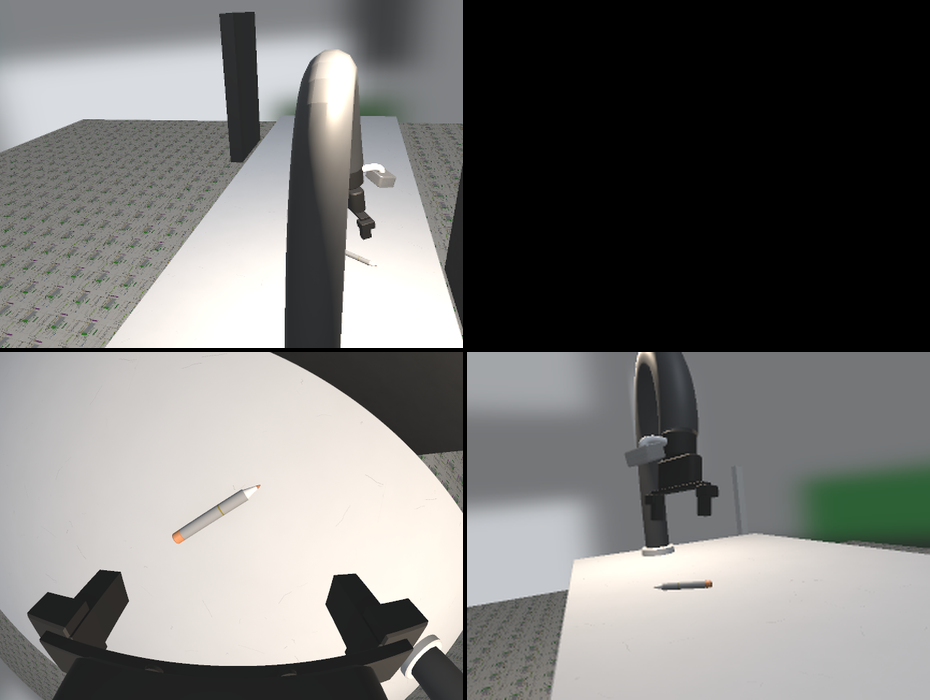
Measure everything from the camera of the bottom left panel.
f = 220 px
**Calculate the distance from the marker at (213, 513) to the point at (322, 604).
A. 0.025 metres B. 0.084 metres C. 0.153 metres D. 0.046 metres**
C

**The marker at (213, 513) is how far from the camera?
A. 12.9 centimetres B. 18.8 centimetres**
B

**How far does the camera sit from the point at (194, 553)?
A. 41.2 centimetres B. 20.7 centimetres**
B

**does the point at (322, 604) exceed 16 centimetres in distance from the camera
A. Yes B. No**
A

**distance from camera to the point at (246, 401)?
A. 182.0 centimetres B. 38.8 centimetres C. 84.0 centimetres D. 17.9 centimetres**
D

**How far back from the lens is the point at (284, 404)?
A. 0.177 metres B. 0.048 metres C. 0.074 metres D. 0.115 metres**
A

